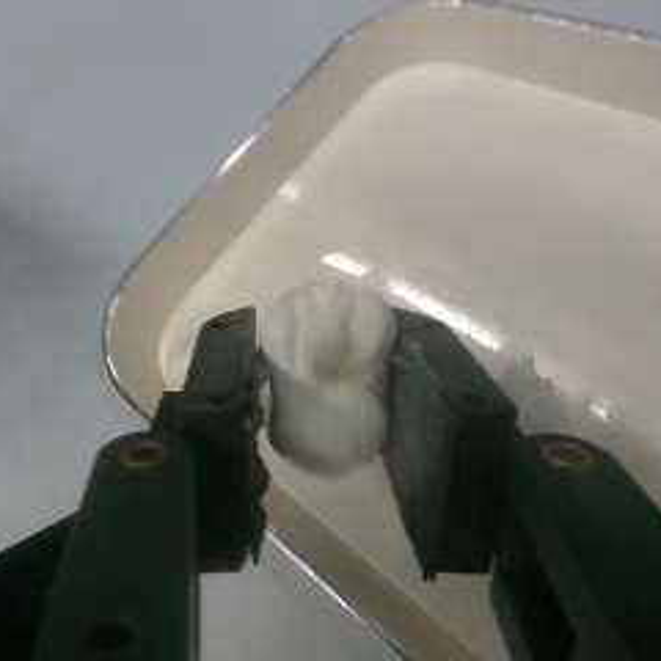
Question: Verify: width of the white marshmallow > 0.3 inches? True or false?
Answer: true

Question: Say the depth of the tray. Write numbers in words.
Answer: seven inches

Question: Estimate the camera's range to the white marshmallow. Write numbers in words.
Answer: four inches

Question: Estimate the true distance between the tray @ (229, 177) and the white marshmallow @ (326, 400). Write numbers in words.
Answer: four inches

